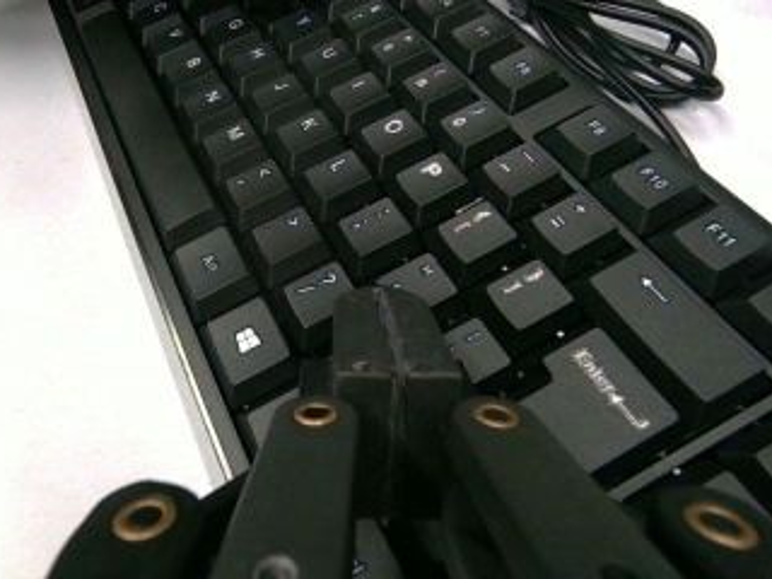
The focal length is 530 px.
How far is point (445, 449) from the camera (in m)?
0.07
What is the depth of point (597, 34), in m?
0.16
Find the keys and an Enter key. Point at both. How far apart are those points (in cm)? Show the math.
Keys: at (379, 227), depth ≈ 12.5 cm
Enter key: at (609, 392), depth ≈ 9.9 cm
Gap across the image ≈ 5.3 cm
Depth gap = 12.5 - 9.9 = 2.6 cm
Total distance = sqrt(gap across the image^2 + depth gap^2) = sqrt(5.3^2 + 2.6^2) = 5.9 cm
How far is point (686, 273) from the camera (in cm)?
11.1
